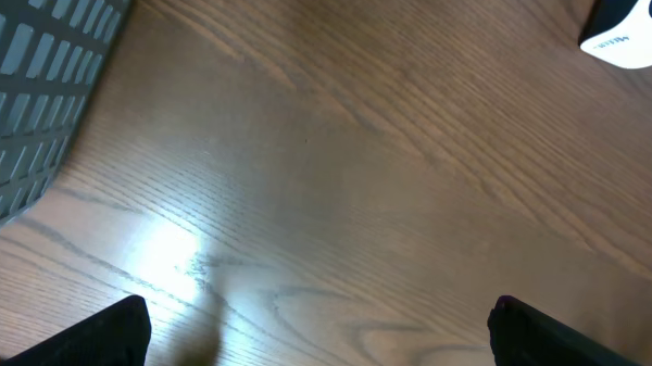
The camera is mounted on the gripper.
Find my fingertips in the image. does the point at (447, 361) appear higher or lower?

The point at (447, 361) is lower in the image.

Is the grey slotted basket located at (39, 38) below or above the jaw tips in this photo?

In the photo, the grey slotted basket located at (39, 38) is above the jaw tips.

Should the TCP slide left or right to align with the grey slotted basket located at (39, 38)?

That's left.

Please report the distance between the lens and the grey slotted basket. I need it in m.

0.191 m.

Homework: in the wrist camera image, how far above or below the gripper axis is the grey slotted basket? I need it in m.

It's 0.064 m up.

